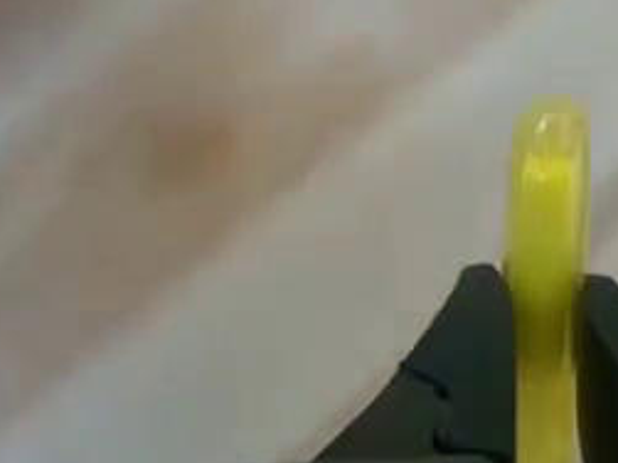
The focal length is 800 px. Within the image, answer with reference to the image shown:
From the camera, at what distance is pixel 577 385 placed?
87mm

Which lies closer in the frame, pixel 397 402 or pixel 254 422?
pixel 397 402

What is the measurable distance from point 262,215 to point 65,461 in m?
0.063

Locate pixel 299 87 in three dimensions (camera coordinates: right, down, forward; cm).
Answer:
(-0.2, -2.8, 15.9)

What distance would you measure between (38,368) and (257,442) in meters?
0.046

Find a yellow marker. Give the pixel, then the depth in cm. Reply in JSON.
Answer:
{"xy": [547, 188], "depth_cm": 9.0}

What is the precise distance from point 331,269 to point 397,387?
3.83 inches

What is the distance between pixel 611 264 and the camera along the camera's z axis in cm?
17.6

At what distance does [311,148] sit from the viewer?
16.2 cm

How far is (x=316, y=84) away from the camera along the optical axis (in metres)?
0.159

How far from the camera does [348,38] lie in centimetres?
15.7

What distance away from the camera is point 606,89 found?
16.4 centimetres

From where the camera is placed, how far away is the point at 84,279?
16.6 centimetres

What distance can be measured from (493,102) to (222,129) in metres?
0.055

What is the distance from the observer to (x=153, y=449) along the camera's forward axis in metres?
0.177

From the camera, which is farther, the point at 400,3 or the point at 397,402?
the point at 400,3

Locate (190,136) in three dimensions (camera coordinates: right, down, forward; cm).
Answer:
(-2.2, -1.8, 16.0)

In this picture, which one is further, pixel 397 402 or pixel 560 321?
pixel 560 321
